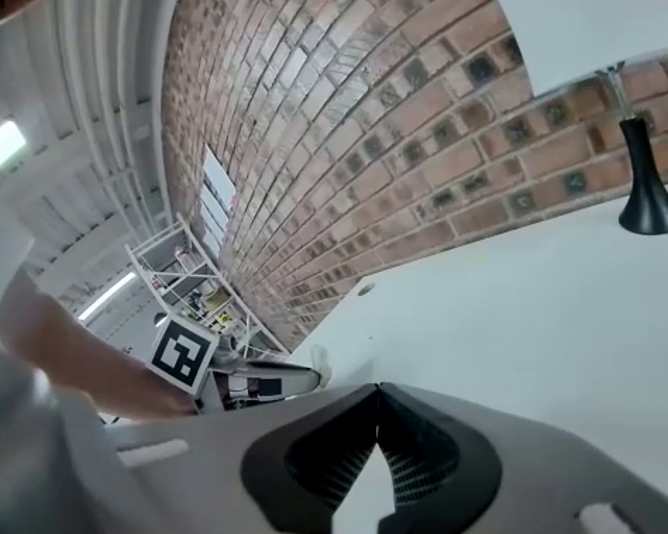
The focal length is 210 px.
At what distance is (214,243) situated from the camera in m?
1.691

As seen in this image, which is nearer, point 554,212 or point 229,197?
point 554,212

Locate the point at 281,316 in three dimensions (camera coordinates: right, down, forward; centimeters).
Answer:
(-41.0, 37.1, 161.0)

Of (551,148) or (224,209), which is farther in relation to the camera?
(224,209)

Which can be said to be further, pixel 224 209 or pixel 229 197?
pixel 224 209

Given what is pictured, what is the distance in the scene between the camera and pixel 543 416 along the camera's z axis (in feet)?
0.266

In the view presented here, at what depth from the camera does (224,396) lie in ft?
0.665

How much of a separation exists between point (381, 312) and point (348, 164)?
362 millimetres

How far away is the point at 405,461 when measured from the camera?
7.0cm

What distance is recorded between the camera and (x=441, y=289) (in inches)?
12.63

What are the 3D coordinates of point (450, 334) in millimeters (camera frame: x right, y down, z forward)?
(140, 83, 224)

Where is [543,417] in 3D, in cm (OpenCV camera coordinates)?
(14.0, 10.6, 8.0)

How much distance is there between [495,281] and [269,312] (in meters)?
1.717

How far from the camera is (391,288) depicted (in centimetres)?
46.9

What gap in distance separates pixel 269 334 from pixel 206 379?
2102 millimetres

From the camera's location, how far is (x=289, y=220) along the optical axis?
80.1 cm

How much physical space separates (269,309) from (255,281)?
1.014 feet

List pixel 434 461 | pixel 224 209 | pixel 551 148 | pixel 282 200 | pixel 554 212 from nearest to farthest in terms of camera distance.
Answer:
pixel 434 461
pixel 551 148
pixel 554 212
pixel 282 200
pixel 224 209

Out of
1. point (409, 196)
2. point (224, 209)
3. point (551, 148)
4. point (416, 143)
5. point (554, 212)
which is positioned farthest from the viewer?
point (224, 209)

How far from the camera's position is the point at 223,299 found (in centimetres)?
201.5

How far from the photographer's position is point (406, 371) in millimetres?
223

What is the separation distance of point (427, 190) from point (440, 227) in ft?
0.285

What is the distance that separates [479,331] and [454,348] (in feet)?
0.115
